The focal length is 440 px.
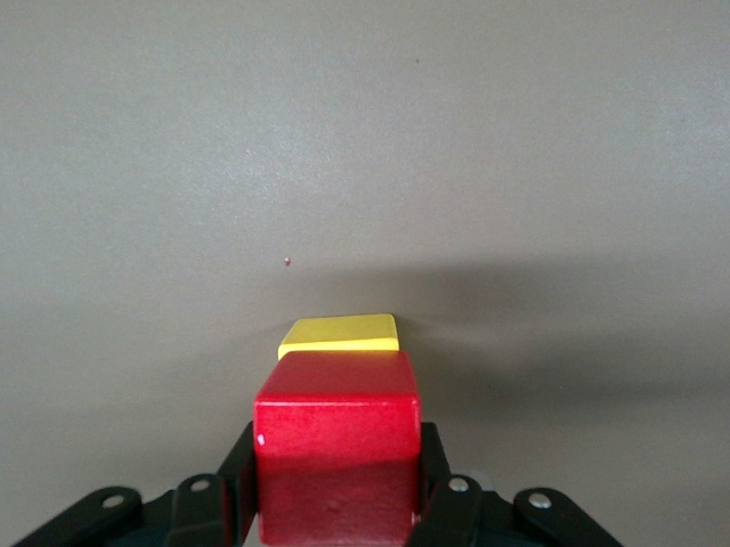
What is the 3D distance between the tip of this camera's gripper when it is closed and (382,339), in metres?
0.047

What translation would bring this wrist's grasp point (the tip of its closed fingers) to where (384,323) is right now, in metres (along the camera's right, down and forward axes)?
(0.018, -0.041, 0.047)

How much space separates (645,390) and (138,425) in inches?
10.70

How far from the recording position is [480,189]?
0.218 metres

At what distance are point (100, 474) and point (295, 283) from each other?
15.2cm

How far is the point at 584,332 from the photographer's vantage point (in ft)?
0.751

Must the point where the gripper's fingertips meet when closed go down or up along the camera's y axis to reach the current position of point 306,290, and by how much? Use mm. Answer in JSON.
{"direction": "up", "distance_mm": 56}

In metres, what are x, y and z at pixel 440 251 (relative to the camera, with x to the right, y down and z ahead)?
(0.036, -0.014, 0.223)

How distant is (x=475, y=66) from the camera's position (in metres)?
0.210

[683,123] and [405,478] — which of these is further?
[683,123]

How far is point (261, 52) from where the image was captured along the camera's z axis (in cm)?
21.0

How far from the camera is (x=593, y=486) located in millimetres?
242

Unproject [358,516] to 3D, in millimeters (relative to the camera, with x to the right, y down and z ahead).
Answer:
(-3, 75, 138)

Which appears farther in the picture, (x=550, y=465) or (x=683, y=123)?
(x=550, y=465)

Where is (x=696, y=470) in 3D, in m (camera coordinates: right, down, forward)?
(0.180, 0.105, 0.240)

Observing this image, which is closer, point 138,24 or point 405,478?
point 405,478

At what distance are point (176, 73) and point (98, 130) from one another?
0.048 metres

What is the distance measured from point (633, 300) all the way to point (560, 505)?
0.519ft

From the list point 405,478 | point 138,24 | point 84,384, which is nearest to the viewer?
point 405,478

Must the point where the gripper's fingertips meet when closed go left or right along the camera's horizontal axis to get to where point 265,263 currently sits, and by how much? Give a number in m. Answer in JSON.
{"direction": "left", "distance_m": 0.042}

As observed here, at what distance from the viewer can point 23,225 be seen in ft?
0.724

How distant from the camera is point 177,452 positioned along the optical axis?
23.8 cm

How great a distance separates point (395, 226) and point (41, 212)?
17.8cm

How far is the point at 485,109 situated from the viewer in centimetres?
21.3

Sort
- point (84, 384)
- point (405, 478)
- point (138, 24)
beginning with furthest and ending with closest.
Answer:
point (84, 384) → point (138, 24) → point (405, 478)

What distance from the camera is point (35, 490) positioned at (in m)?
0.241

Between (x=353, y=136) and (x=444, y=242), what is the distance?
0.226 ft
